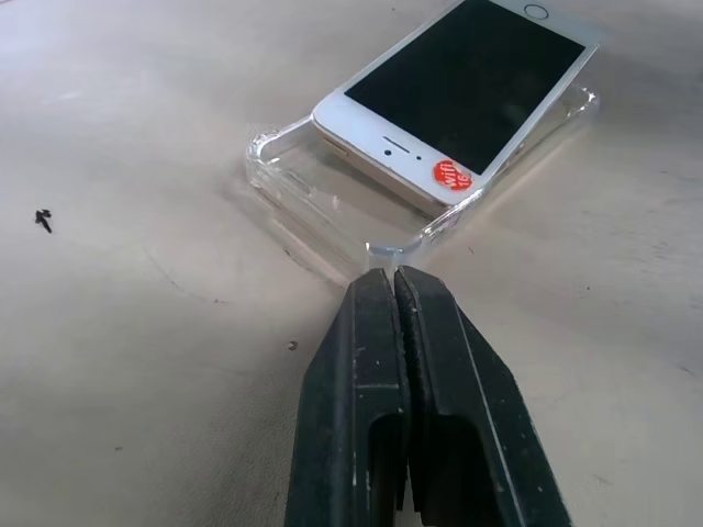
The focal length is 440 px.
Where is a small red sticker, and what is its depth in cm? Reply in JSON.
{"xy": [447, 172], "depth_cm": 11.9}
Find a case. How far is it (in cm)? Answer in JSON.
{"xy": [337, 222], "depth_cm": 12.0}
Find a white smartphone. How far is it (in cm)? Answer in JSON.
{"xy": [433, 115], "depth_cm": 13.1}
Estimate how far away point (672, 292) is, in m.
0.115
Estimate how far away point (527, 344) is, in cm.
10.3
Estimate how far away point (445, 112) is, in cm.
13.2
